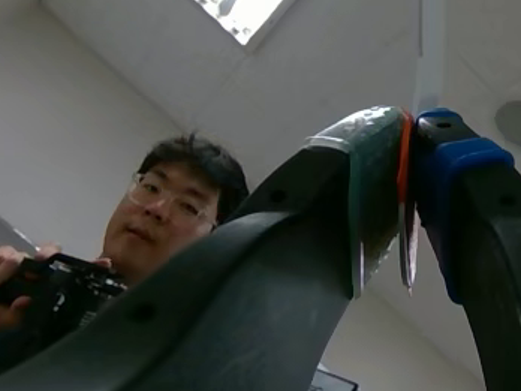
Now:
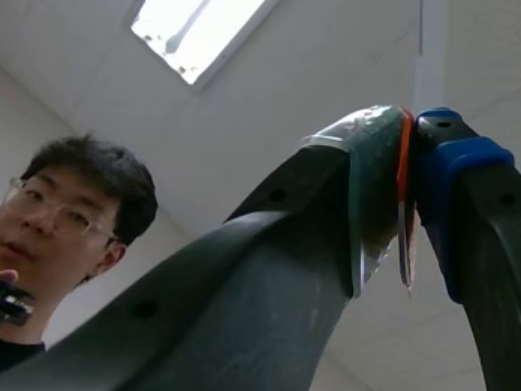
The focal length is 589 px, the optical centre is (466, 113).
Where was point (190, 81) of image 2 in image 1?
[243, 42]
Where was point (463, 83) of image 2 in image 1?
[507, 43]
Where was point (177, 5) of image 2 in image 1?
out of view
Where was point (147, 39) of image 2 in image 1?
[202, 2]
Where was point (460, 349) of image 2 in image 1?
hidden
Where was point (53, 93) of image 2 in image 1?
[116, 54]
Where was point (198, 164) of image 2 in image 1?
[252, 121]
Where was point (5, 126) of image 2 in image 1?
[75, 86]
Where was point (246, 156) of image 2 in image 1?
[297, 114]
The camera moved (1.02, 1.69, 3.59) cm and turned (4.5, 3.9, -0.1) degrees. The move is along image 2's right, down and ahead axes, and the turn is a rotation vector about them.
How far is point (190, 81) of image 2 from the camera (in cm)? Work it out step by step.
In image 1: (243, 42)
Lens distortion: small
Corrected for the turn = (243, 42) rotated by (-4.5, -3.9, 0.1) degrees = (198, 87)
Shift in x = 198 − 190 = 8 px, too small to triangulate
Estimated depth ≈ 190.2 cm
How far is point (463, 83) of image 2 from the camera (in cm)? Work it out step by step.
In image 1: (507, 43)
Lens distortion: small
Corrected for the turn = (507, 43) rotated by (-4.5, -3.9, 0.1) degrees = (467, 90)
Shift in y = 90 − 83 = 7 px, too small to triangulate
Estimated depth ≈ 154.4 cm
